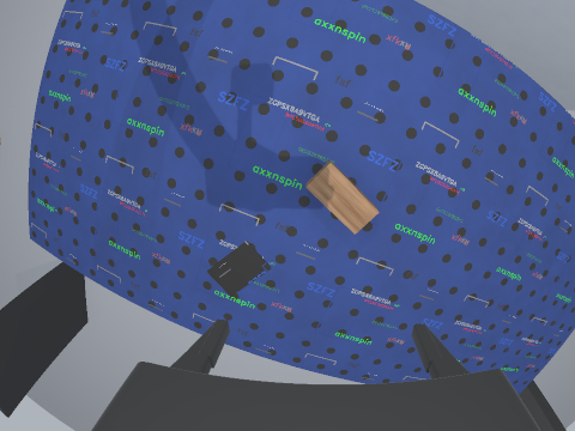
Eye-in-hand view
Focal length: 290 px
The z-distance from the camera to the block located at (342,198) is 34.5 centimetres.
Looking at pixel (40,141) and pixel (25,351), what sits nearer the lens is pixel (40,141).
The depth of the card located at (238,268) is 41.6 centimetres.
Pixel (171,296) has a depth from the camera of 44.9 centimetres.
Of pixel (533,242) and pixel (234,14), the shallower in depth is pixel (234,14).
The distance between the camera and pixel (156,322) comes out to 153.3 centimetres.
In camera coordinates, pixel (179,25) has a depth of 31.6 centimetres.
